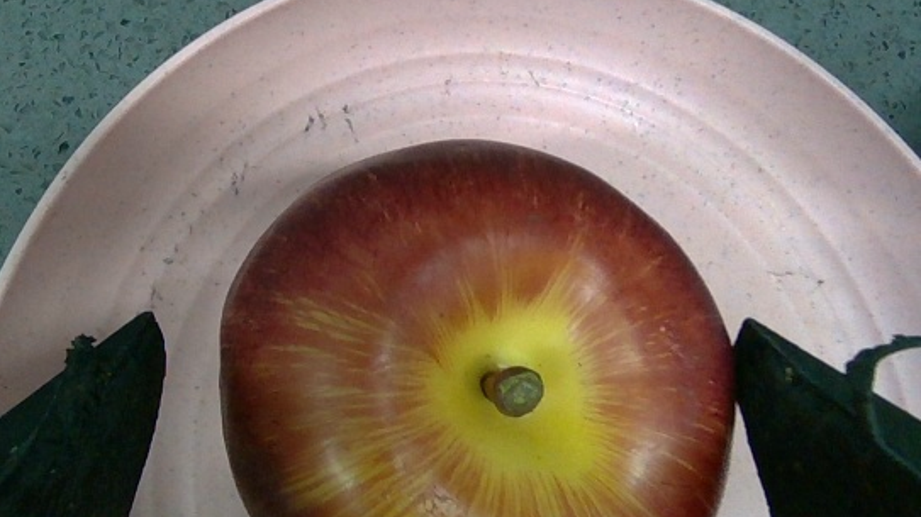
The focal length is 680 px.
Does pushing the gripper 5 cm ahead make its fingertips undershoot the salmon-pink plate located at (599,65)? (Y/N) Y
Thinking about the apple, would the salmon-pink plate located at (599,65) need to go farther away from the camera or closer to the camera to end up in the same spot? Closer
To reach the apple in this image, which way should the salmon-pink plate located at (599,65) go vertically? Down
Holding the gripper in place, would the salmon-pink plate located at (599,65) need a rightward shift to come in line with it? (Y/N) N
